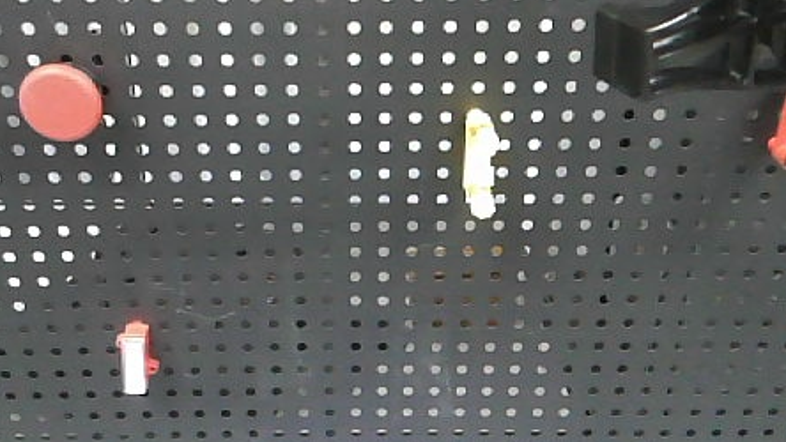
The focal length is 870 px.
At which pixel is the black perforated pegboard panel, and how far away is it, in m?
(199, 190), 0.464 m
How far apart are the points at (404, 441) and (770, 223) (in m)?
0.25
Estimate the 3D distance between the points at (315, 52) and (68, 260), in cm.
18.1
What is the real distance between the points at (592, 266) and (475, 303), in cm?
6.8
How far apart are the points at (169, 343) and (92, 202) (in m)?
0.10
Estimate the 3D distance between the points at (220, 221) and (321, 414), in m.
0.14
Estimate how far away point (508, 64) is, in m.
0.44
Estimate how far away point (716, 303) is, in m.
0.50
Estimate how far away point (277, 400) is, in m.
0.53
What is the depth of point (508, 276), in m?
0.49
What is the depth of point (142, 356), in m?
0.49
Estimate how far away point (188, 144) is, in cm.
45.2
